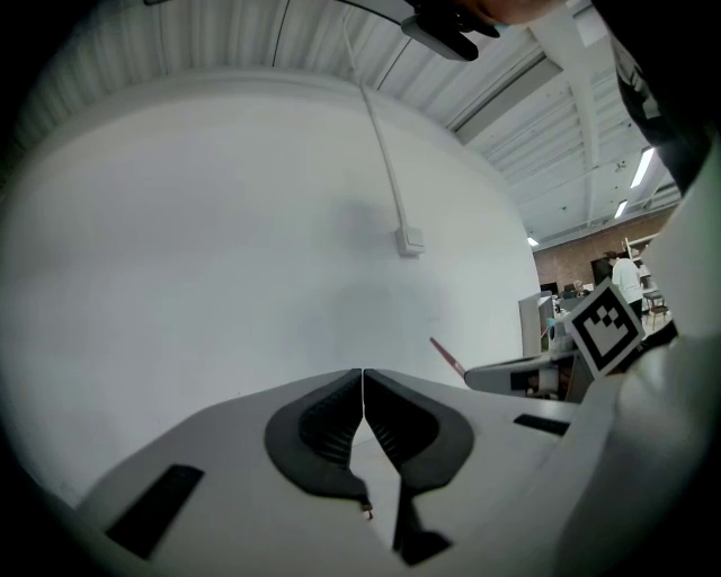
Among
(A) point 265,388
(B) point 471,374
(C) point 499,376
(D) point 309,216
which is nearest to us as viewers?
(C) point 499,376

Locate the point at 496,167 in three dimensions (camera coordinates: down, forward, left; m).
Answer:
(-1.504, 1.525, -1.683)

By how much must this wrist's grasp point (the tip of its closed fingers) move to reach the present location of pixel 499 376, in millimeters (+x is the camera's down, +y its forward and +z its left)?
(40, 27, -137)

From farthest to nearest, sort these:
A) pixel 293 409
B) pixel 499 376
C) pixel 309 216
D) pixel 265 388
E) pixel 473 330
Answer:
pixel 473 330 → pixel 309 216 → pixel 265 388 → pixel 499 376 → pixel 293 409

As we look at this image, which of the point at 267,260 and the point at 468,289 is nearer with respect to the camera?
the point at 267,260

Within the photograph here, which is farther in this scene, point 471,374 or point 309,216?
point 309,216

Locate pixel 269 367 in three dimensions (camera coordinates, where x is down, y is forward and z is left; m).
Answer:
(0.177, 0.329, 0.201)

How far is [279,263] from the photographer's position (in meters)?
0.376

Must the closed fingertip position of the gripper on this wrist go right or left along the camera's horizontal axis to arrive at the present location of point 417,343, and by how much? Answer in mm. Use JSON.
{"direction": "right", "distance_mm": 167}

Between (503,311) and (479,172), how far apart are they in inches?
44.85

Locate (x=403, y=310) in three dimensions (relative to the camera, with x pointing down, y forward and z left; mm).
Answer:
(69, 500, -128)

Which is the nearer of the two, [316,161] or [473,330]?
[316,161]

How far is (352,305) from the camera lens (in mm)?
435

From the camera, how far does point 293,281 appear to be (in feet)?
1.257

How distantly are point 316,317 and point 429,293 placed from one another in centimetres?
38.3

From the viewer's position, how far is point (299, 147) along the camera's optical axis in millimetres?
443

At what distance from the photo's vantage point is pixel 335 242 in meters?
0.443

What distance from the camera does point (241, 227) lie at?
34.8cm

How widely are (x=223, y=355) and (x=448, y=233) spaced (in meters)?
0.861

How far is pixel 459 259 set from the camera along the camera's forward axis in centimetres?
67.3

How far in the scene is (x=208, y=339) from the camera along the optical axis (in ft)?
0.932

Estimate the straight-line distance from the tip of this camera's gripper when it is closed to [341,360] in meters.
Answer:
0.320

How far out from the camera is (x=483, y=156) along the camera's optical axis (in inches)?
54.02

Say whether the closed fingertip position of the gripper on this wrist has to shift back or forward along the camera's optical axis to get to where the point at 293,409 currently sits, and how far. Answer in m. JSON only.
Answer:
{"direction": "back", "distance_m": 0.050}

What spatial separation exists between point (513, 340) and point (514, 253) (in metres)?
0.703

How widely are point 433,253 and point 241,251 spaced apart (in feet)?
1.981

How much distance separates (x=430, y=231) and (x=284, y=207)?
0.519 m
